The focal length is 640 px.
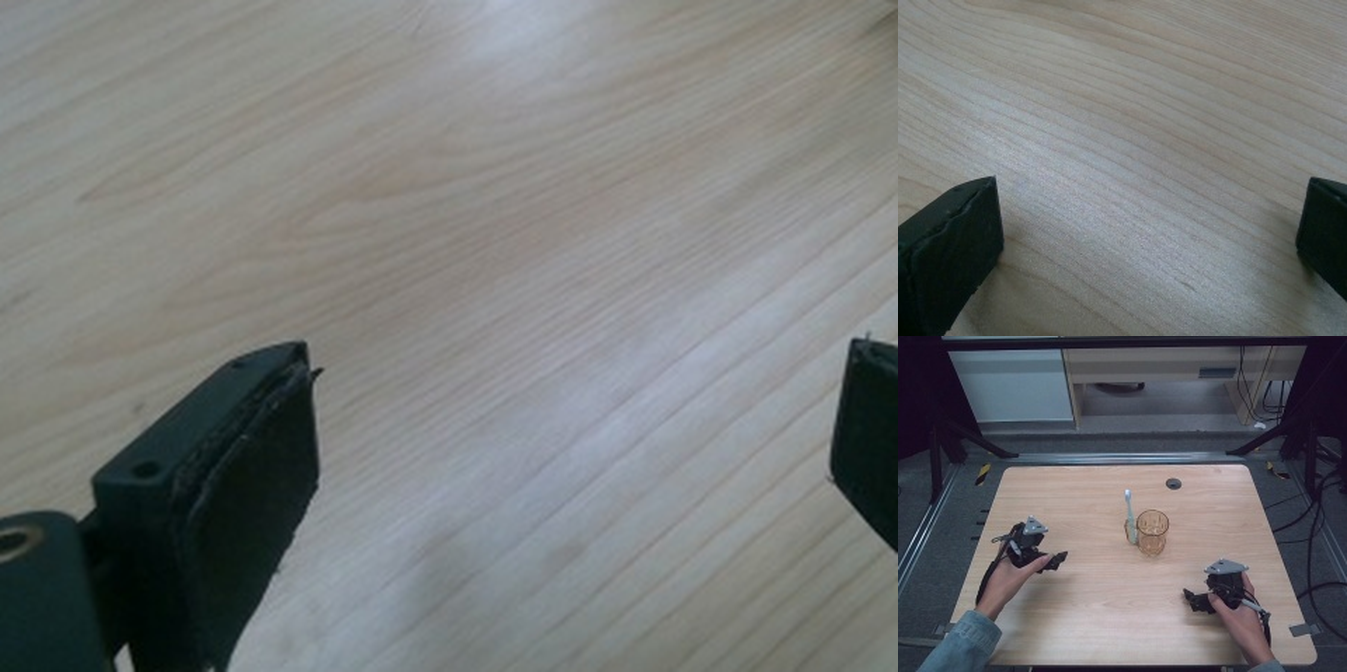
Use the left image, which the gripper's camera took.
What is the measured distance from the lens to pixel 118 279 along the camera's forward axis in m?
0.20

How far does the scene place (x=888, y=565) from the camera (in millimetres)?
138

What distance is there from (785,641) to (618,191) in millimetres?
130

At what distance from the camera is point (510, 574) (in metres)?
0.15

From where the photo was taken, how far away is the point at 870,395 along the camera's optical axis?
84mm

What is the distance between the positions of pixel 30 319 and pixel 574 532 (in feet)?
0.56

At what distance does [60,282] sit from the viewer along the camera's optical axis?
20.5cm

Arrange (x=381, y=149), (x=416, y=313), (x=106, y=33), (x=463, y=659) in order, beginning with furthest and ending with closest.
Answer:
(x=106, y=33), (x=381, y=149), (x=416, y=313), (x=463, y=659)

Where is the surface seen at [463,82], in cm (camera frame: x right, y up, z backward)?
(0.6, 8.8, -22.2)

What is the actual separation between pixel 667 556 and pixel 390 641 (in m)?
0.07

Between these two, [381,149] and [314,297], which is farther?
[381,149]

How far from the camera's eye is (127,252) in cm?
20.7

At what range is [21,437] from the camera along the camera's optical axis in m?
0.18

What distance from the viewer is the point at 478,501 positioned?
158mm

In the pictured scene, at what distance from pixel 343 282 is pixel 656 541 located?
0.369 ft

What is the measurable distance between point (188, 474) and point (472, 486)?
0.331ft

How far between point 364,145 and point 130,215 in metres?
0.08

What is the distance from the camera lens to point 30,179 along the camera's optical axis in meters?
0.23

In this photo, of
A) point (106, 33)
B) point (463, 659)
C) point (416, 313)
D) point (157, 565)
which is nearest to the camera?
point (157, 565)

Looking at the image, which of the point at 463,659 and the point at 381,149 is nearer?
the point at 463,659

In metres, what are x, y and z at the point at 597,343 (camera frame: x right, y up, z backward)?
(0.041, -0.002, -0.172)

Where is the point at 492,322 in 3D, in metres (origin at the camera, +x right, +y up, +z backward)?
(0.013, 0.004, -0.179)

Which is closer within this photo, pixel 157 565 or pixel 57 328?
pixel 157 565
